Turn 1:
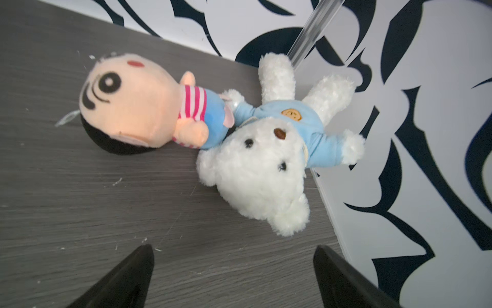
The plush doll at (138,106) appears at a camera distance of sixteen centimetres.
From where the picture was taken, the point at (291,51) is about forty-eight centimetres away.
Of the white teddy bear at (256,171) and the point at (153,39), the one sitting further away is the point at (153,39).
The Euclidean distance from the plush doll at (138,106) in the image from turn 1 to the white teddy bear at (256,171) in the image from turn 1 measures thirteen centimetres.
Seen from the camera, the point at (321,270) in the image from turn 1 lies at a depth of eight centimetres.
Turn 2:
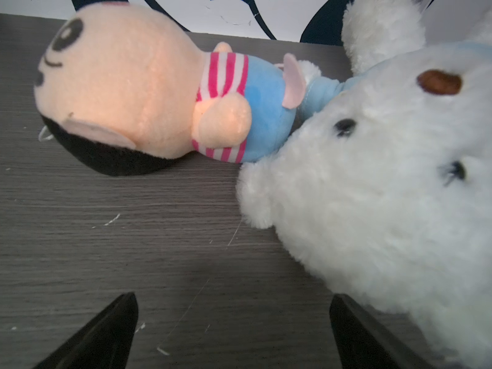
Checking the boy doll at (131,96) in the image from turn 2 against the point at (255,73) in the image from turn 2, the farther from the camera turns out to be the point at (255,73) in the image from turn 2.
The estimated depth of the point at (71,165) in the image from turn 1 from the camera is nineteen centimetres.
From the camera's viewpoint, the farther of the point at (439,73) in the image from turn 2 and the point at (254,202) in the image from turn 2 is the point at (254,202) in the image from turn 2.
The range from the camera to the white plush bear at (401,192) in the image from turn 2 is nine centimetres.
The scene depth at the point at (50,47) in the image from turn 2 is eleven centimetres.
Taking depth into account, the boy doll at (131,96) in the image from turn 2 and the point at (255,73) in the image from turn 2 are eight centimetres apart.
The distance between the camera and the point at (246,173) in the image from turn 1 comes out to nineteen centimetres.
